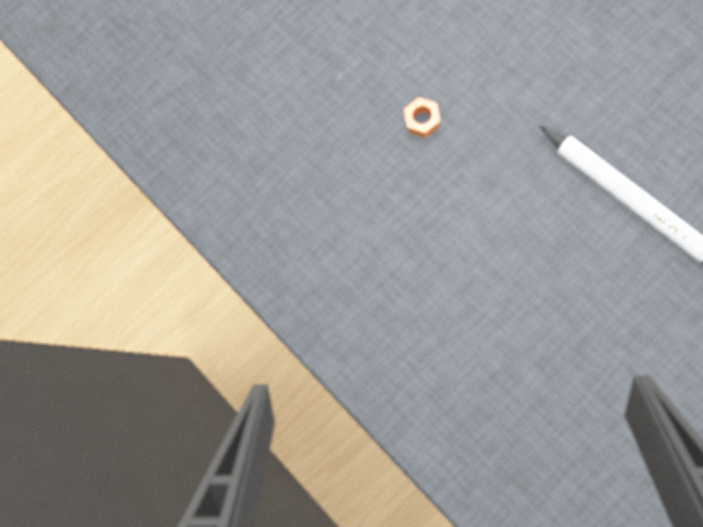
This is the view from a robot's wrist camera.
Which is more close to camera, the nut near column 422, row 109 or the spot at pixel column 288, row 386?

nut near column 422, row 109

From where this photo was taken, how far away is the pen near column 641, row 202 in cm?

28.5

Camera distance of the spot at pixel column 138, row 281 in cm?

118.8

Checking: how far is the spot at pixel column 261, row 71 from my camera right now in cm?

33.6

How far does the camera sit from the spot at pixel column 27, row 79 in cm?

130.8

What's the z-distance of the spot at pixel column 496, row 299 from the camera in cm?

29.5

